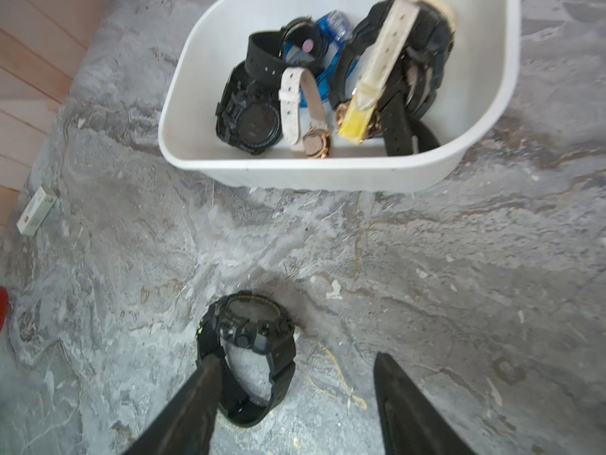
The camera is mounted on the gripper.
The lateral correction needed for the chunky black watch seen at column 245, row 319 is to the left.
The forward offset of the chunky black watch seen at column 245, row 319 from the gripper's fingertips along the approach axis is 0.06 m.
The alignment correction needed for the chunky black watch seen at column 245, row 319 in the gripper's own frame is 0.04 m to the left and 0.04 m down.
